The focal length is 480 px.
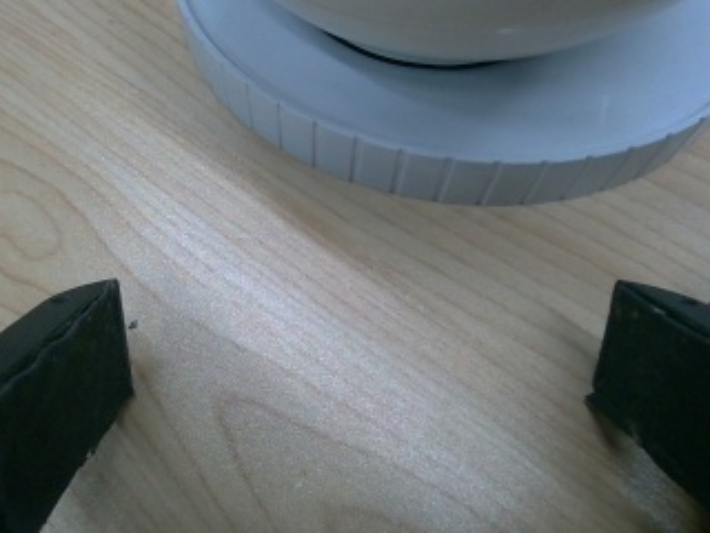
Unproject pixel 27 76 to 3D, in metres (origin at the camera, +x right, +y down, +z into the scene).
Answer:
(-0.092, -0.053, 0.128)

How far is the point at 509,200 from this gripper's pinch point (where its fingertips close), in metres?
0.041

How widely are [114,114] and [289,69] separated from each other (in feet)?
0.162

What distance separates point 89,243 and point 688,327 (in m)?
0.113

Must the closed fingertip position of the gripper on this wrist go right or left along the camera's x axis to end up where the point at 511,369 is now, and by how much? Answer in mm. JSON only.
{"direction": "right", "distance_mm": 31}

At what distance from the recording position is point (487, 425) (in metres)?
0.093

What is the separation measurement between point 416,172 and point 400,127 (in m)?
0.010

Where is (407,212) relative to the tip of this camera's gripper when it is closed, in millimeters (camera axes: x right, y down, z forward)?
(12, -19, 2)

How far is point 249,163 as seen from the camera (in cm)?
11.8

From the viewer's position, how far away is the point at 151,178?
11.4 centimetres

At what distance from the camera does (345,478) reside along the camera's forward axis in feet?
0.286

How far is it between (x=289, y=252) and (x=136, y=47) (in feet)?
0.270

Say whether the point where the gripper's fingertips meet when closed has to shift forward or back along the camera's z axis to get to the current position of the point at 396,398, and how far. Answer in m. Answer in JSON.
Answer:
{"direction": "back", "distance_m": 0.018}

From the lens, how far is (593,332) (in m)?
0.104

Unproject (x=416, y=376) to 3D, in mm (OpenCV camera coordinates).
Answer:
(12, 22, 97)

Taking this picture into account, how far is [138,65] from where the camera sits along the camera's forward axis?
0.132 metres

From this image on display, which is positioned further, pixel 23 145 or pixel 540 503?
pixel 23 145

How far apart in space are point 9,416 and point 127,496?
4.1 cm

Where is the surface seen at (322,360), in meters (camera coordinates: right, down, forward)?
(-0.007, 0.019, 0.097)

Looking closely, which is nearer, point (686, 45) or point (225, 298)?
point (225, 298)

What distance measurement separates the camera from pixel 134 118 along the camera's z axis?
0.403 ft

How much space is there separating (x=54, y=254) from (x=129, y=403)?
0.040 meters

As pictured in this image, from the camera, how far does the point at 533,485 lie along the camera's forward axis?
89 mm

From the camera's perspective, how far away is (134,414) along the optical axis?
0.089 metres
